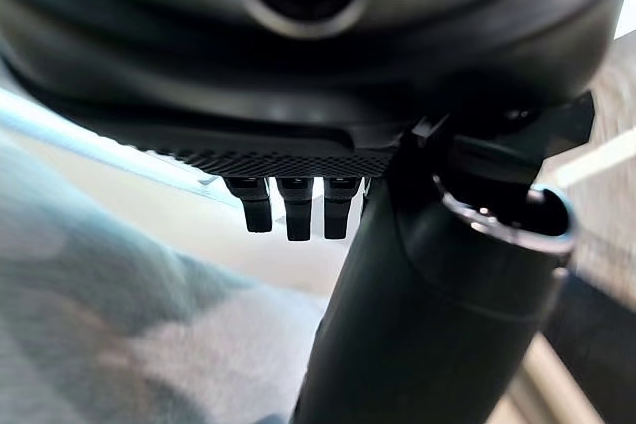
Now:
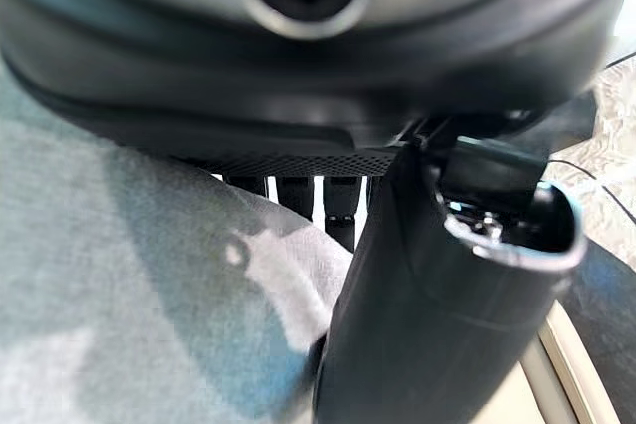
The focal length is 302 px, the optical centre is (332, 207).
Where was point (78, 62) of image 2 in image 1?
on the gripper
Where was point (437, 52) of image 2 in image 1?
on the gripper
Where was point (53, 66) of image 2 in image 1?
on the gripper
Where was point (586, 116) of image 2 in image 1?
on the gripper
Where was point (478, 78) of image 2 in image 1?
on the gripper
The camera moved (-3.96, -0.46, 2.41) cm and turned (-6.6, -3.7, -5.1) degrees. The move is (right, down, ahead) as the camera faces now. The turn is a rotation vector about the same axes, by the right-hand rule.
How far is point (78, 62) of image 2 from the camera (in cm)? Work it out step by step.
Match in image 1: it moves with the camera, so can't triangulate
Depth: about 4.8 cm
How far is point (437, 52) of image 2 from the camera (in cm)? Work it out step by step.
Match in image 1: it moves with the camera, so can't triangulate
Depth: about 4.8 cm
